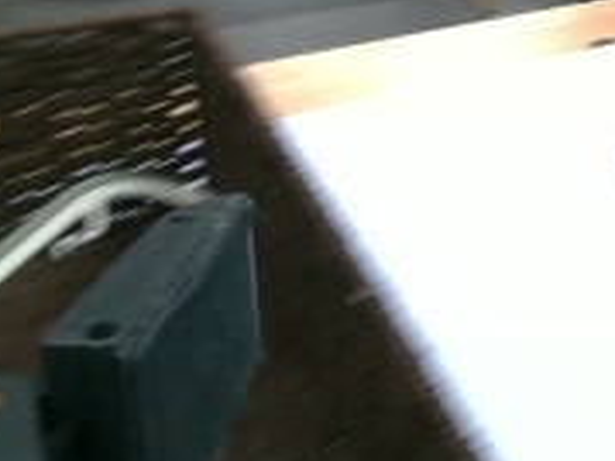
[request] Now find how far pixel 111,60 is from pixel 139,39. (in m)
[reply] 0.015
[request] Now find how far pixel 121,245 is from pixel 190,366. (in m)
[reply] 0.315
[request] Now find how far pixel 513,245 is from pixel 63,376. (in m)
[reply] 0.356
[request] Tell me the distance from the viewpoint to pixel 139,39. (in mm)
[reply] 340
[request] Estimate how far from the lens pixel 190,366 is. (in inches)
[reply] 3.2
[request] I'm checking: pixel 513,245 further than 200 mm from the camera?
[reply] yep
